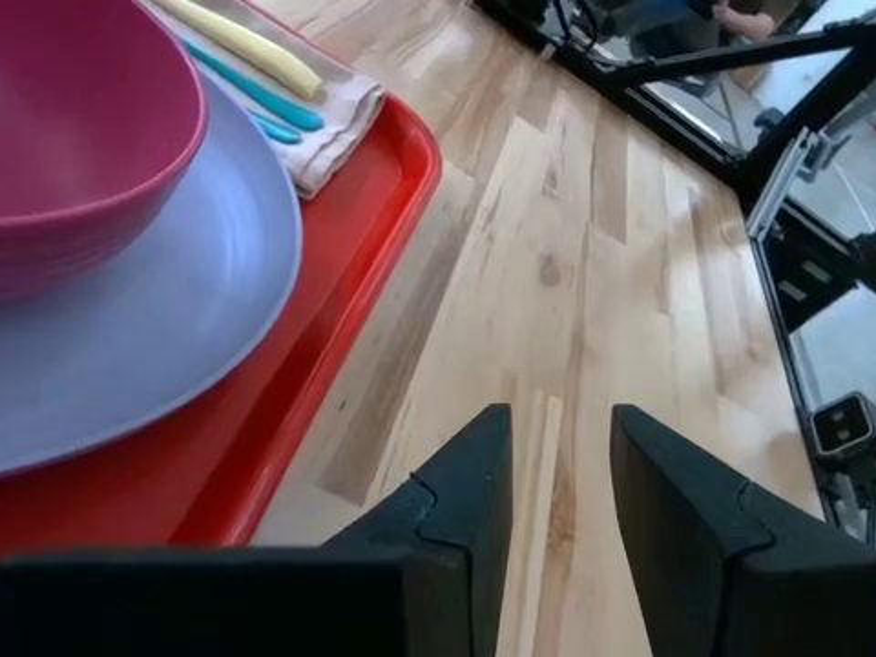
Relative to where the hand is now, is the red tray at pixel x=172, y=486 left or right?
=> left
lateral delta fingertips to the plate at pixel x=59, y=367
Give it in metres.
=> left 0.173 m
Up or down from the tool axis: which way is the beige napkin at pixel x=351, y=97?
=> up
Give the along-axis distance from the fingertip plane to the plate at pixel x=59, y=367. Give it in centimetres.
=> approx. 9.4 cm
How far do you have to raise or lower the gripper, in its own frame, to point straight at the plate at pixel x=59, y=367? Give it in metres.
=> down 0.027 m
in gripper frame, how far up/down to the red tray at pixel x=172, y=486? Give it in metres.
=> down 0.067 m
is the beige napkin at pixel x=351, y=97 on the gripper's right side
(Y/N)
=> N
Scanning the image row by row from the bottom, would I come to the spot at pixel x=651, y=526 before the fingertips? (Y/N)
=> Y
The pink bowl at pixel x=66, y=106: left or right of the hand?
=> left
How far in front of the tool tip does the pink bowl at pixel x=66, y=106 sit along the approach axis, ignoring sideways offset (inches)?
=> approx. 6.0 in
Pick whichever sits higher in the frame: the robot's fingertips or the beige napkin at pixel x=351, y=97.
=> the beige napkin at pixel x=351, y=97
